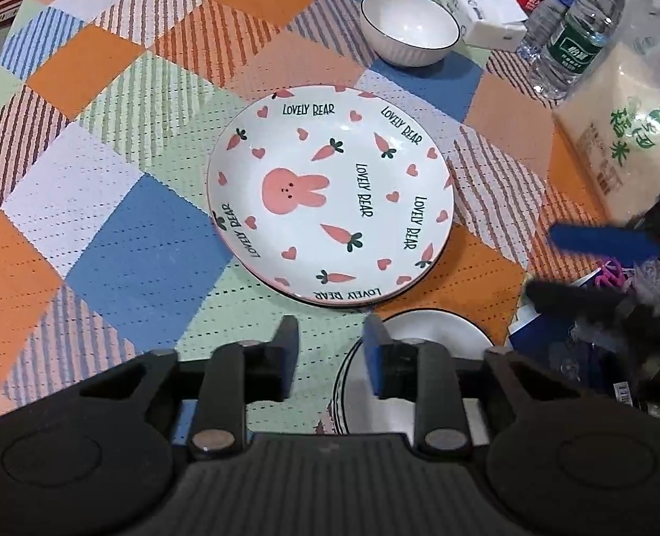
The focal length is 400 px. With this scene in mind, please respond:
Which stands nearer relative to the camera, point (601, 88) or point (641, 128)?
point (641, 128)

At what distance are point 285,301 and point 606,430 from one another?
275mm

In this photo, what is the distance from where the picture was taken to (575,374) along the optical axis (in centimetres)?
32.8

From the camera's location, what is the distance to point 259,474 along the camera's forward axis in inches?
2.17

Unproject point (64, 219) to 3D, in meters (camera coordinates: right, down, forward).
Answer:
(-0.244, -0.040, 0.304)

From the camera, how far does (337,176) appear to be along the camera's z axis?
33.4 cm

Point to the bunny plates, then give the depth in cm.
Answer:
(330, 194), 32.7 cm

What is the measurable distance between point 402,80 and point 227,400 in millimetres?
429

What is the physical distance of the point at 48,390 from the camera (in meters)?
0.257

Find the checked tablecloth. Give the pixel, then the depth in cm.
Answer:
(131, 255), 30.7 cm

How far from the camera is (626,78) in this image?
0.991ft

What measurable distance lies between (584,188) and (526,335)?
219 millimetres

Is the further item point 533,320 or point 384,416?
point 533,320

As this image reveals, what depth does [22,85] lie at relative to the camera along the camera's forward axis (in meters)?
0.337

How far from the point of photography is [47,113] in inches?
13.07

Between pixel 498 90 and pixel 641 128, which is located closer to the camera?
pixel 641 128

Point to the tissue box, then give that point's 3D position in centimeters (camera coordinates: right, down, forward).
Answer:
(479, 6), at (20.5, -35.0, 42.4)

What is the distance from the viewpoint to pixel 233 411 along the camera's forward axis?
7.2 centimetres

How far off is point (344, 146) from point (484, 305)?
19.2 centimetres

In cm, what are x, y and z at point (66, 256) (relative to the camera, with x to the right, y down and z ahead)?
(-23.2, -0.5, 29.5)
